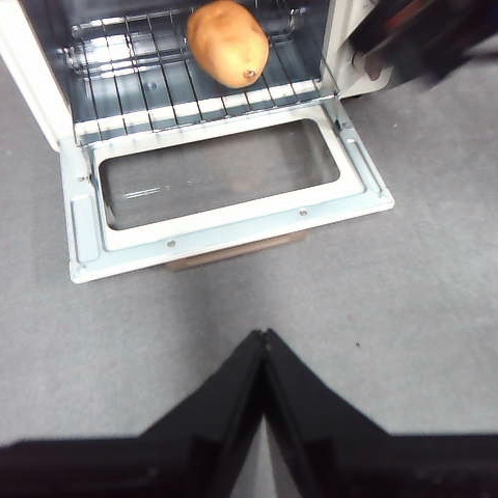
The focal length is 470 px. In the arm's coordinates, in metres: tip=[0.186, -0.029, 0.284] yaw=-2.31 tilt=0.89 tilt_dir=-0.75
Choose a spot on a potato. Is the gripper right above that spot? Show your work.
Potato: pixel (228, 44)
Spot straight below the gripper: (260, 474)
Offset right in the picture ~ -0.028 m
Offset up in the picture ~ 0.325 m
Picture right, in the arm's axes = (cos(yaw), sin(yaw)) = (cos(-2.31), sin(-2.31)) = (-0.674, -0.739)
Picture up, in the arm's axes = (-sin(yaw), cos(yaw)) = (0.739, -0.674)
Move = offset right * picture right + offset up * picture up = -0.028 * (-0.674, -0.739) + 0.325 * (0.739, -0.674) = (0.259, -0.198) m
Target = tip + move = (0.186, -0.029) + (0.259, -0.198) = (0.445, -0.227) m
Distance to move = sqrt(0.259**2 + (-0.198)**2) = 0.326 m
Lined up (within 0.02 m)? 0.326 >= 0.02, so no
